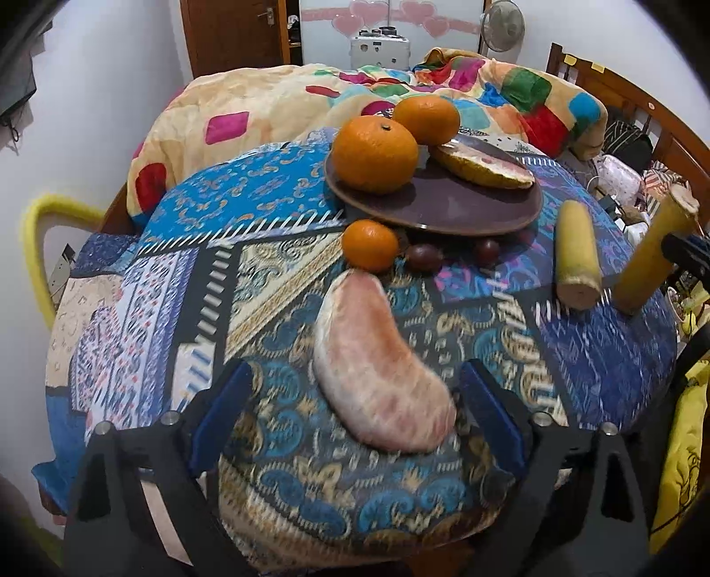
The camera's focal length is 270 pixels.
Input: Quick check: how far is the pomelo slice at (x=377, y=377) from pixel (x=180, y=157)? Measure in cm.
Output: 60.0
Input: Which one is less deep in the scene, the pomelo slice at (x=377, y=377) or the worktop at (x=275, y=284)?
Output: pomelo slice
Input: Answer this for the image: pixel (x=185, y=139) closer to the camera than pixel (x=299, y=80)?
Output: Yes.
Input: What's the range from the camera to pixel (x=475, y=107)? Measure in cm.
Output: 49.7
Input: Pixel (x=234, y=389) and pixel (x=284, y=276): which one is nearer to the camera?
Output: pixel (x=234, y=389)
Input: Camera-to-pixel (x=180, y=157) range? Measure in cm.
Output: 44.6
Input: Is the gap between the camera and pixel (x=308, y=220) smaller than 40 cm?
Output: Yes.
